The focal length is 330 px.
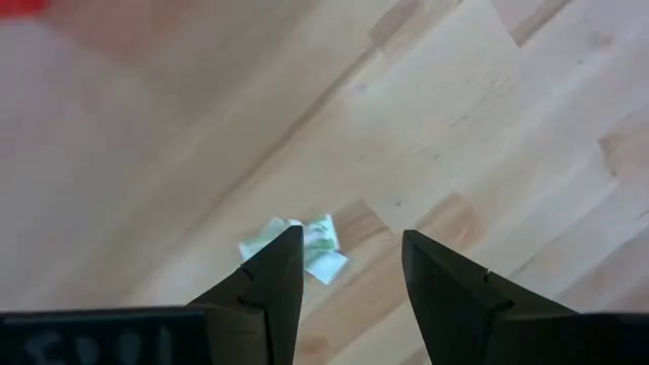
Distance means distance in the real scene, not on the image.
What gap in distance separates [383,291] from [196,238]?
0.13 m

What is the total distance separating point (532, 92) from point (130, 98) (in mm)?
232

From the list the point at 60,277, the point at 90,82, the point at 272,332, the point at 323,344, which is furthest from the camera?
the point at 323,344

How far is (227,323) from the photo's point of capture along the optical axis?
42 millimetres

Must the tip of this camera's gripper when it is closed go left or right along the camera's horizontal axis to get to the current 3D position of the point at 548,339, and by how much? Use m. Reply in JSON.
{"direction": "right", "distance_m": 0.022}

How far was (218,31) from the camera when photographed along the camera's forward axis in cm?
16.7

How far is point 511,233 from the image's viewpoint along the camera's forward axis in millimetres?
230

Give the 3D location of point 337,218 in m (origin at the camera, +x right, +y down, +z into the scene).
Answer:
(0.006, 0.021, 0.208)

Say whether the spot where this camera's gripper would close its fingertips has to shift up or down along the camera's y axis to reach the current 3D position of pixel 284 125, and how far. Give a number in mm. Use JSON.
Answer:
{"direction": "up", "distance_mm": 53}

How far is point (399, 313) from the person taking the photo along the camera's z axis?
238mm

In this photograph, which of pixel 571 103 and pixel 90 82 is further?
pixel 571 103

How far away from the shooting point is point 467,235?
8.86 inches

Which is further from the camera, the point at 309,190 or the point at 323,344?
the point at 323,344

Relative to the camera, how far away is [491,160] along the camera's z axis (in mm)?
210

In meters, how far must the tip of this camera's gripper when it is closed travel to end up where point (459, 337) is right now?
0.04

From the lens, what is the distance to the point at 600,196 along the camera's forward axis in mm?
230

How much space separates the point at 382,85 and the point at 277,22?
0.217 ft

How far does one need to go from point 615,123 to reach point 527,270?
115 millimetres

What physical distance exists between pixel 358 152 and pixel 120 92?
5.23 inches

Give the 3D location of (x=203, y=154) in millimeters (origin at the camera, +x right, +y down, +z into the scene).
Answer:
(-70, -17, 185)

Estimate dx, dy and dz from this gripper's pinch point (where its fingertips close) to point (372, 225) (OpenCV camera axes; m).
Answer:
(0.019, 0.007, 0.104)

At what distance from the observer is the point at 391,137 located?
0.20 meters

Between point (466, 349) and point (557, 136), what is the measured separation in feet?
0.65

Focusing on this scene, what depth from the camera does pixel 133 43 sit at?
0.16 meters

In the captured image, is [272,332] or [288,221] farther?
[288,221]

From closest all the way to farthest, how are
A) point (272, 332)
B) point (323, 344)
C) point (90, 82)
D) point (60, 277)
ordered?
point (272, 332) → point (90, 82) → point (60, 277) → point (323, 344)

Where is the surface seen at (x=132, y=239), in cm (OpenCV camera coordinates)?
(-11.7, 3.3, 19.5)
